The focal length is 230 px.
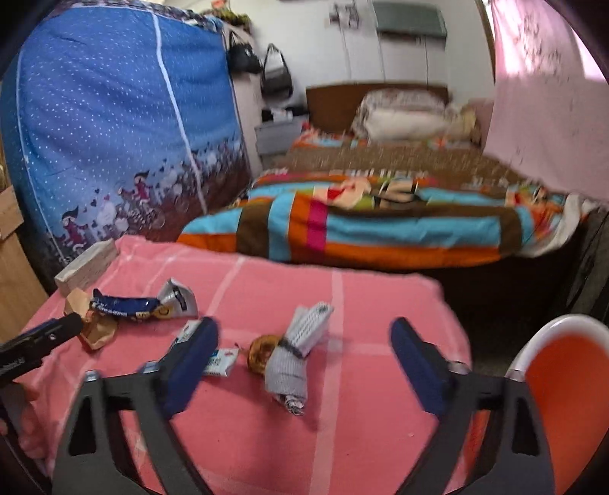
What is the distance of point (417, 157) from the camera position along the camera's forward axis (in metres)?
1.02

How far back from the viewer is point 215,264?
0.25m

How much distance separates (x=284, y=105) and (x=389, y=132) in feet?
3.95

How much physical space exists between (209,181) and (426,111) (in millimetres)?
1641

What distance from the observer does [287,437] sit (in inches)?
3.83

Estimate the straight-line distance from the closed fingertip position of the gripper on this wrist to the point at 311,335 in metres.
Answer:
0.01

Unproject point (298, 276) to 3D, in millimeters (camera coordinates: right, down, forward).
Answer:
(-3, 20, 217)

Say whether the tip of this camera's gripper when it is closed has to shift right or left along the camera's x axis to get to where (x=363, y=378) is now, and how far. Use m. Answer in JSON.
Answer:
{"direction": "right", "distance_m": 0.036}

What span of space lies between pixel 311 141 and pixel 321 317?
176.5cm

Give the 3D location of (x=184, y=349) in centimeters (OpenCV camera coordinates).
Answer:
(-4.4, 3.6, 7.6)

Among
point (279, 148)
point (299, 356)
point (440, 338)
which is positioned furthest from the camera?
point (279, 148)

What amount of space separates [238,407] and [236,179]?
5.248ft

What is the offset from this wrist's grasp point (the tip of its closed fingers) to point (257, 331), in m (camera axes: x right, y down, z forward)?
(-0.034, 0.020, 0.034)

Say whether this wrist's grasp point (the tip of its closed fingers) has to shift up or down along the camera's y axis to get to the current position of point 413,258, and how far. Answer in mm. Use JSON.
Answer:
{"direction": "up", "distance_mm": 28}

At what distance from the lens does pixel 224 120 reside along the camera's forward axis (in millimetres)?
1331

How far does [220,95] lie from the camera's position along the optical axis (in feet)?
4.11

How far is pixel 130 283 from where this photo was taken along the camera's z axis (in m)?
0.24

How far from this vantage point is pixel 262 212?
0.49 m

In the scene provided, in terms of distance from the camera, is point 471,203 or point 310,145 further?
point 310,145

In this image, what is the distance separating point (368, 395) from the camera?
115 mm

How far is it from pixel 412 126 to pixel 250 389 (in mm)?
1856

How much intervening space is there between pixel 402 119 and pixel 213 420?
1.89 metres

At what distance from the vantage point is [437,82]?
5.124 ft

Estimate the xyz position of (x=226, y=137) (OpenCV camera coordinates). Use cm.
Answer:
(-50.0, -77.3, 136.0)

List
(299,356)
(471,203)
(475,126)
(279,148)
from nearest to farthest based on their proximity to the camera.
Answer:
(299,356)
(471,203)
(475,126)
(279,148)

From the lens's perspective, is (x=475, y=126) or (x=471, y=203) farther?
(x=475, y=126)

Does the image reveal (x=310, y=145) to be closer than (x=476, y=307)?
No
